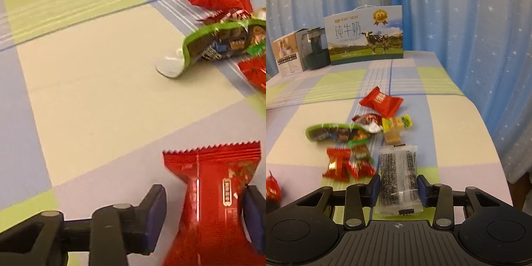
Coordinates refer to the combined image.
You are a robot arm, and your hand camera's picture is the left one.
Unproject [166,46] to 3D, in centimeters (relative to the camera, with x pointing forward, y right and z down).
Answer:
(28.0, 2.8, -7.5)

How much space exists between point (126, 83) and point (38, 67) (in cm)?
8.5

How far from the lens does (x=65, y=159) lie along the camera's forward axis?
8.23 inches

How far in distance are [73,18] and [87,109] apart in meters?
0.137

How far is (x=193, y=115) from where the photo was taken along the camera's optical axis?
22.3 centimetres

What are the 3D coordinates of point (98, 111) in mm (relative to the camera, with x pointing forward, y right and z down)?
(234, -25, -15)

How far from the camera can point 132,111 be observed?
23.1 cm

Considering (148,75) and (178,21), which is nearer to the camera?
(148,75)

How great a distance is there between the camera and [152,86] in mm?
247

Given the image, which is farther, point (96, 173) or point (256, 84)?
point (256, 84)

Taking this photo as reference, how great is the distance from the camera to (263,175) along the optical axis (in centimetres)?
18.5

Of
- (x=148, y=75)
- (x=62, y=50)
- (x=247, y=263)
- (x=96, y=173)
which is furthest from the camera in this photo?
(x=62, y=50)

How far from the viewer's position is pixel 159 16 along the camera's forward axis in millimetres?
314

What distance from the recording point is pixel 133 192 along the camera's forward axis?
0.189m

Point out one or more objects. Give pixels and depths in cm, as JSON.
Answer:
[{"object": "red twisted candy", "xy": [215, 208], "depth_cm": 13.8}]

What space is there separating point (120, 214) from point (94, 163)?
103 mm

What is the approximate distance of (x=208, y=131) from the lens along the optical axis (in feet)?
0.696

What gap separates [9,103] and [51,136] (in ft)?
0.187
